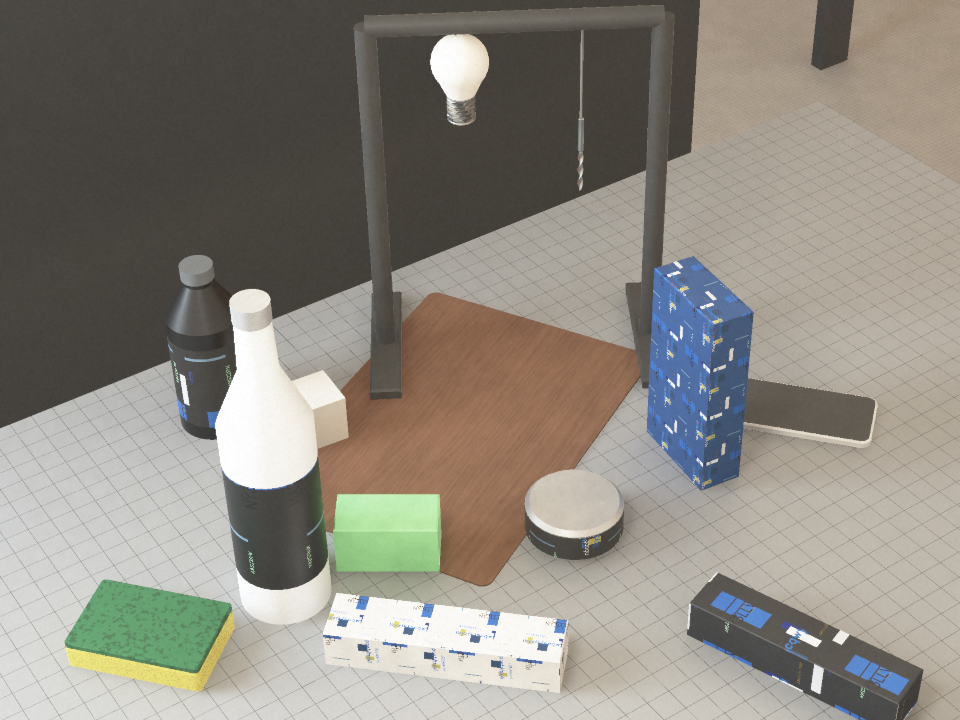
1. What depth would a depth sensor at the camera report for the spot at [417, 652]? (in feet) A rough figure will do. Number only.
5
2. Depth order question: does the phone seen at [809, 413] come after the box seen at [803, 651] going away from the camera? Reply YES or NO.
YES
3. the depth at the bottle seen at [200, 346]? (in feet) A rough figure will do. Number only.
5
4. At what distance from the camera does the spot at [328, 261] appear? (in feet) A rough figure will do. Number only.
7
